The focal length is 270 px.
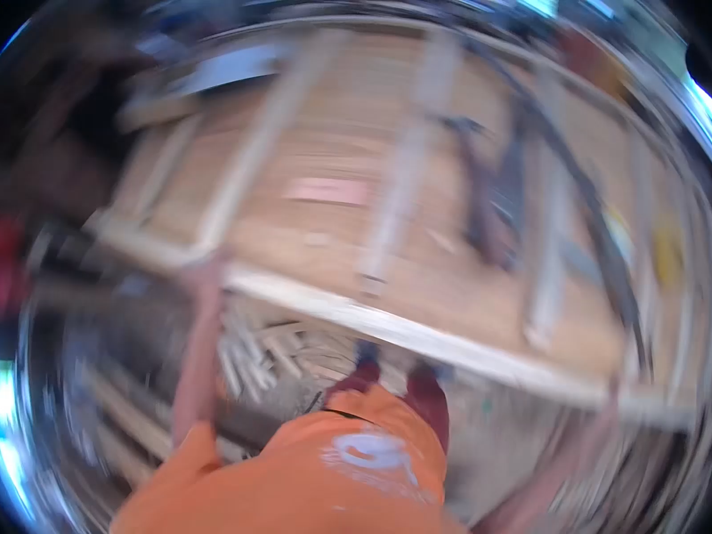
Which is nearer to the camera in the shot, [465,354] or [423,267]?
[465,354]

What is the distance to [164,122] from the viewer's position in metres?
0.530

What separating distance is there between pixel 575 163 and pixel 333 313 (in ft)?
1.785

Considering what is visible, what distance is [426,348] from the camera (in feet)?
1.214

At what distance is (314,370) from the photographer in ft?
4.781

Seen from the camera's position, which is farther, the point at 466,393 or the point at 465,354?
the point at 466,393

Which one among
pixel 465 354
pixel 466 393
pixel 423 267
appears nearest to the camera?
pixel 465 354

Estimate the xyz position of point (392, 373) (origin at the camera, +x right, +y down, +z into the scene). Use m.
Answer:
(0.209, 0.598, 1.459)

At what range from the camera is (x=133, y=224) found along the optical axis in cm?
51.8

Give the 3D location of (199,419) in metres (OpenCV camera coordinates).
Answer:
(-0.229, 0.220, 0.305)

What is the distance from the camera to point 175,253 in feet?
1.520

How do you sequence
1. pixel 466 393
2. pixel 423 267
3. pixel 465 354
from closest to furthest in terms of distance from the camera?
pixel 465 354 → pixel 423 267 → pixel 466 393

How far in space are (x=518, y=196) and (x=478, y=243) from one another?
13.5 centimetres

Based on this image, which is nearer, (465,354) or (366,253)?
(465,354)

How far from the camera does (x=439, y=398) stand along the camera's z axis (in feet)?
2.789

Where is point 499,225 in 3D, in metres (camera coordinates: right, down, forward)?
(0.247, -0.075, 0.423)

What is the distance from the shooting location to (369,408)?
0.459 metres

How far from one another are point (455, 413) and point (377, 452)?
4.103ft

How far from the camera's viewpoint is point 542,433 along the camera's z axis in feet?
3.904

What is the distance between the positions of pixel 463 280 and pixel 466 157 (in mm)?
231

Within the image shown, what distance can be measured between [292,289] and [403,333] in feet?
0.595

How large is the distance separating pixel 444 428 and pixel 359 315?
511 millimetres

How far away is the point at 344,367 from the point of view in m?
1.429
